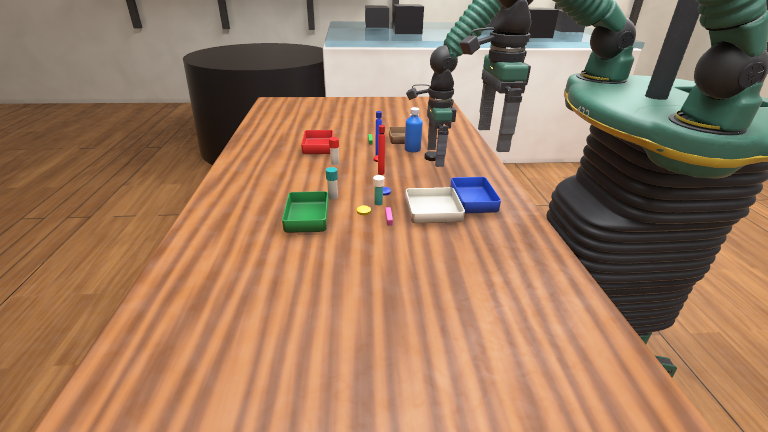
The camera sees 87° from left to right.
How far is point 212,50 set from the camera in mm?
3217

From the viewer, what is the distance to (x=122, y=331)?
26.87 inches

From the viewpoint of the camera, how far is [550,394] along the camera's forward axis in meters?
0.59

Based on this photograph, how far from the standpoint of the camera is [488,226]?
979mm

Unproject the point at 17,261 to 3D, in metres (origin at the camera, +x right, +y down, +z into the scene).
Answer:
(-1.866, 0.232, 2.066)

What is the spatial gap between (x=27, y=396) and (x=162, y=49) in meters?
3.74

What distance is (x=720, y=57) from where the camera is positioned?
2.436 feet

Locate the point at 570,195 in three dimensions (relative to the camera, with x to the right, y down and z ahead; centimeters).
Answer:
(53.4, -5.9, 116.3)

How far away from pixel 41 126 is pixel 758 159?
4936mm

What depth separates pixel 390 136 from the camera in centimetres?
142.2

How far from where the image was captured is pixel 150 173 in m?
2.95

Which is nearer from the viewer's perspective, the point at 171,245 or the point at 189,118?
the point at 171,245

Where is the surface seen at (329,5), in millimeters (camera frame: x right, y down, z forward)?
(-547, -2112, 4071)

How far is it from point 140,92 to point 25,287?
3117mm

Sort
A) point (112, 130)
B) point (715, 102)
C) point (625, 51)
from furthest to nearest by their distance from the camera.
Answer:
point (112, 130) > point (625, 51) > point (715, 102)

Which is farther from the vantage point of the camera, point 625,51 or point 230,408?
point 625,51

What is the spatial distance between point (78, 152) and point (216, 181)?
9.527 feet

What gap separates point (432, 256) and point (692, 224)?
27.15 inches

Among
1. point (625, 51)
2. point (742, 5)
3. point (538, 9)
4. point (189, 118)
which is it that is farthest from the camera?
point (189, 118)

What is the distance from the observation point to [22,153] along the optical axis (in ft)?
10.55

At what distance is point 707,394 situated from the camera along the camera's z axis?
1480mm

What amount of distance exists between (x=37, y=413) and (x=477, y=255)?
5.171 ft
